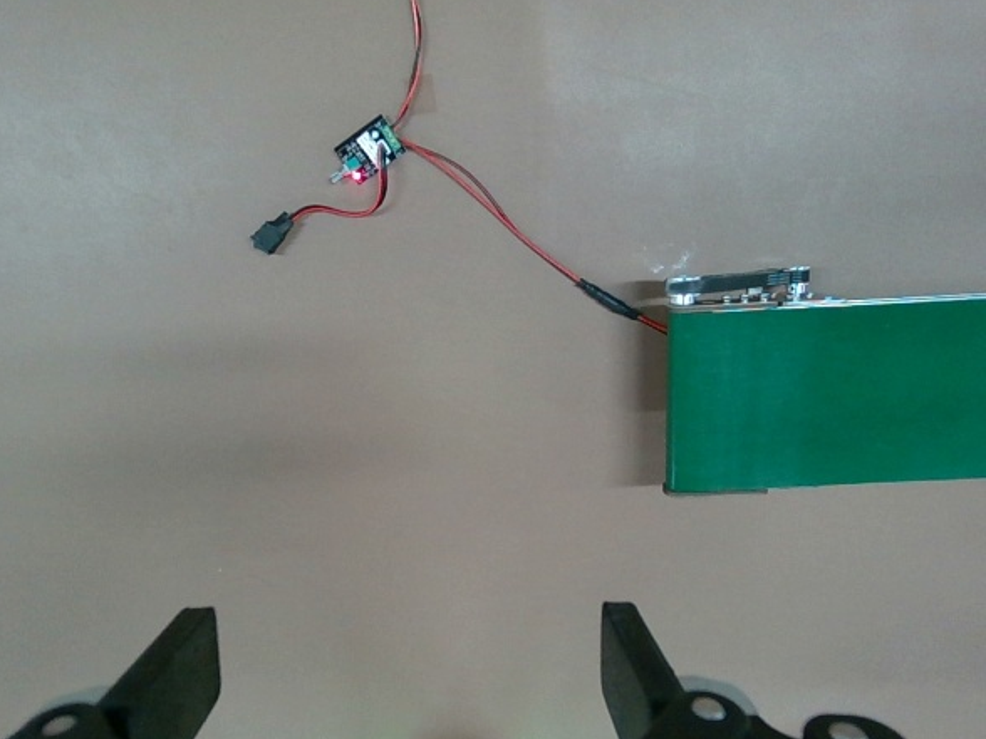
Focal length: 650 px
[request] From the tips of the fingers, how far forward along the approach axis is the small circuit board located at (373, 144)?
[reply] 385mm
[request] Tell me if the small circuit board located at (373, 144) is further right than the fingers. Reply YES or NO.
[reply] NO
